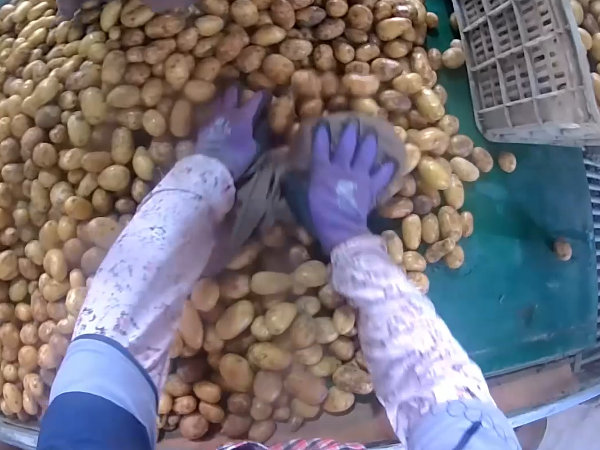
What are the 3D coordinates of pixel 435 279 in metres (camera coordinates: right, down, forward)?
(0.222, 0.086, 0.540)

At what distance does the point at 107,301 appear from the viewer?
239 mm

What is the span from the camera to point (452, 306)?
535mm

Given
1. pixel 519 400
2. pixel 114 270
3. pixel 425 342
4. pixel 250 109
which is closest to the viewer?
pixel 114 270

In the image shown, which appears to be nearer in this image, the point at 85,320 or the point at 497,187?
the point at 85,320

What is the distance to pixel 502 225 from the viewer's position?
0.561 metres

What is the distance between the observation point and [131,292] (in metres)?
0.249

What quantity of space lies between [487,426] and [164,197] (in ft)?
1.194

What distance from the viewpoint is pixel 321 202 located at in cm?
42.5

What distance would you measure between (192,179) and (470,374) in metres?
0.341

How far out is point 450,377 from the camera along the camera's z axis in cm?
28.2

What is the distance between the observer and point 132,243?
28.2 centimetres

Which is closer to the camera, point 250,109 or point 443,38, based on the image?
point 250,109

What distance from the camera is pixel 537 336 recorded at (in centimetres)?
53.4

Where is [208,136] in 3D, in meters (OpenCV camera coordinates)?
(-0.111, -0.110, 0.412)

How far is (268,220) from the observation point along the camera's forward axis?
1.360 ft

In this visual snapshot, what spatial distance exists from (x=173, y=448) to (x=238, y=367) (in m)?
0.173

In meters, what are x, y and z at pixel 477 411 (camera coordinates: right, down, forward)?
(0.151, 0.153, 0.237)

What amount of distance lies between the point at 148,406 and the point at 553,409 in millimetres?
643

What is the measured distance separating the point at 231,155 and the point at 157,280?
0.572ft

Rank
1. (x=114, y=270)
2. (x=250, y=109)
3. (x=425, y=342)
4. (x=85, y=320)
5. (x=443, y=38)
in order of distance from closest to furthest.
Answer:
(x=85, y=320)
(x=114, y=270)
(x=425, y=342)
(x=250, y=109)
(x=443, y=38)

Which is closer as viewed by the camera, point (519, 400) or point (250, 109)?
point (250, 109)

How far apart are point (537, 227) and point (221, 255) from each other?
578 mm
